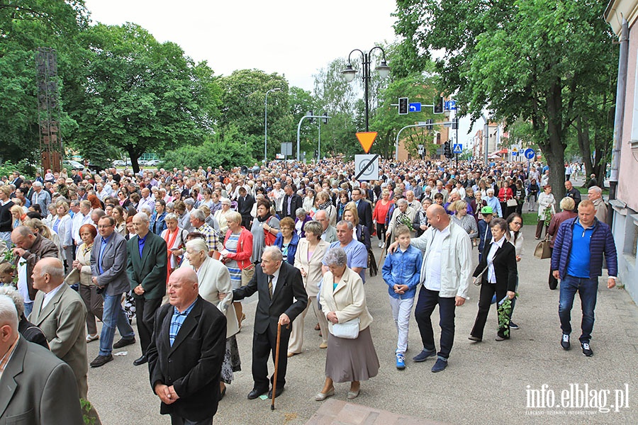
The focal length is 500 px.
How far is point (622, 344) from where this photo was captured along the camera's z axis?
652 cm

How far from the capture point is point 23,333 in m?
3.38

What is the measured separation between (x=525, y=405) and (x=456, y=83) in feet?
53.4

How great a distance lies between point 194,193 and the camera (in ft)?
47.8

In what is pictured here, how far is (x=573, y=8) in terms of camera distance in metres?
12.9

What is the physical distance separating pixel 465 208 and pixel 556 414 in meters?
5.33

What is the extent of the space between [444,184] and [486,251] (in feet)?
33.0

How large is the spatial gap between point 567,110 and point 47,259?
1647cm

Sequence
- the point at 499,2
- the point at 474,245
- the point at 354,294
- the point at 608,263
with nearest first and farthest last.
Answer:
the point at 354,294 < the point at 608,263 < the point at 474,245 < the point at 499,2

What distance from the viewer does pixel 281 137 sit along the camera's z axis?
65.1m

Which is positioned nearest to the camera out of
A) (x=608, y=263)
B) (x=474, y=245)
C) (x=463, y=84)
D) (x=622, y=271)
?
(x=608, y=263)

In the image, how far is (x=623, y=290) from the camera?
9172mm

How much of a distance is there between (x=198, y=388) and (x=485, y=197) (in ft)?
34.8

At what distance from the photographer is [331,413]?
4.75m

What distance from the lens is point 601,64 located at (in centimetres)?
1453

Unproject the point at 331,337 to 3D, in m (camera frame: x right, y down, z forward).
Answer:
(0.13, 1.28, 5.13)

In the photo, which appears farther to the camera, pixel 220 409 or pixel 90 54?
pixel 90 54

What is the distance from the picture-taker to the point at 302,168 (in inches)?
1312

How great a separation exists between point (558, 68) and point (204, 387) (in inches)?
550

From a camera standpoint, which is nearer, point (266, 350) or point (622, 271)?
point (266, 350)

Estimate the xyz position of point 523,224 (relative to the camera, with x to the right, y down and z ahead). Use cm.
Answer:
(728, 44, 1788)

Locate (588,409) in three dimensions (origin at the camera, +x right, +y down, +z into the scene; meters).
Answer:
(2.63, 1.92, 4.91)
